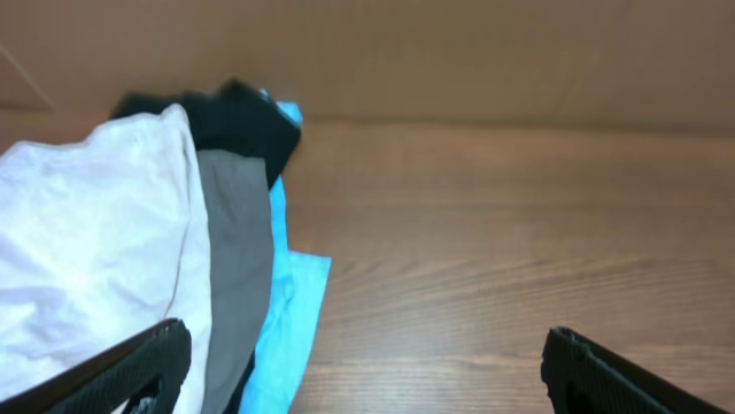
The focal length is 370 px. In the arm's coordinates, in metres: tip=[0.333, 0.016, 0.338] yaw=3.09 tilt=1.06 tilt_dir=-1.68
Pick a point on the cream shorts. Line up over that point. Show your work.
Cream shorts: at (92, 231)
Where the gripper would land: below the picture
Gap right in the picture ≈ -0.279 m
Gap up in the picture ≈ 0.183 m
Picture right, in the arm's axes = (cos(yaw), sin(yaw)) = (cos(3.09), sin(3.09)) = (-0.999, 0.052)
Picture up, in the arm's axes = (-sin(yaw), cos(yaw)) = (-0.052, -0.999)
Move = gap right · picture right + gap up · picture up = -0.279 · (-0.999, 0.052) + 0.183 · (-0.052, -0.999) = (0.269, -0.197) m
Goal = tip + move = (0.333, 0.016) + (0.269, -0.197) = (0.602, -0.181) m
Length of the move = √(0.269² + (-0.197)²) = 0.333 m
Lined up already (within 0.02 m)? 0.333 ≥ 0.02, so no
